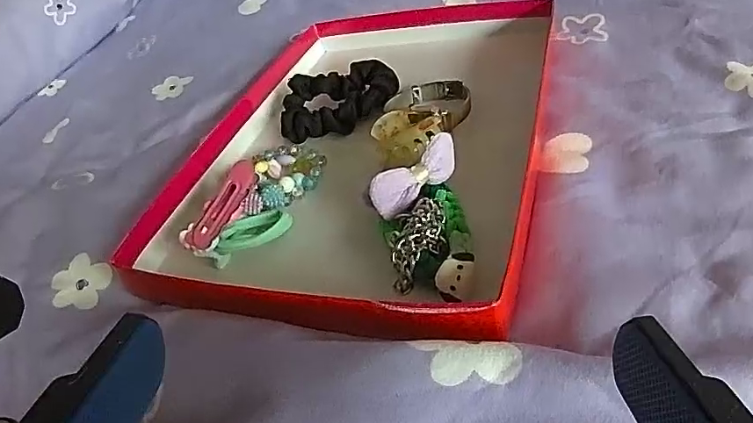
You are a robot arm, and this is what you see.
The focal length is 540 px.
Query: What would a ruler say the black scrunchie is, lengthwise (cm)?
Result: 8.4 centimeters.
Query: I'd like the distance from the camera to the black scrunchie. [cm]
Result: 38.1 centimeters.
